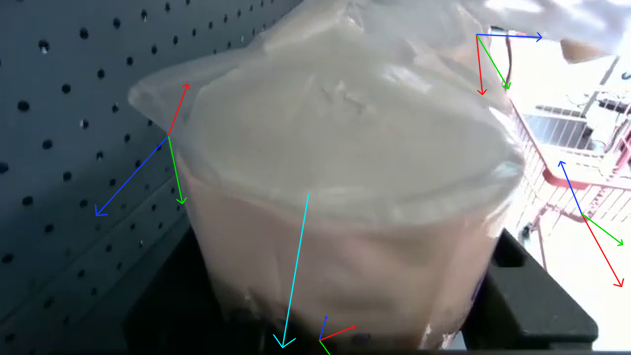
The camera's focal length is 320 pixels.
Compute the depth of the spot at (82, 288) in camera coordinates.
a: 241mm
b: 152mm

a: 241mm

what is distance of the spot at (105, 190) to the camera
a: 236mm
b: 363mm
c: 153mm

a: 236mm

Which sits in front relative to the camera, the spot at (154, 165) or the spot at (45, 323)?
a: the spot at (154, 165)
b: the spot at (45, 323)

b: the spot at (45, 323)

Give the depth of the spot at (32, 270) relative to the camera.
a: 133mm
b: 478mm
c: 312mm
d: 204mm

d: 204mm

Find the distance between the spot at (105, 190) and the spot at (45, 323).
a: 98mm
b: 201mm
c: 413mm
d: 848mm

a: 98mm

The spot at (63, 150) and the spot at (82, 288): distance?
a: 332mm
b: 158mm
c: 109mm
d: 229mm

c: 109mm

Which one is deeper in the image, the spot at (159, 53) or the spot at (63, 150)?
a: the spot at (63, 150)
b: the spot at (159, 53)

b: the spot at (159, 53)

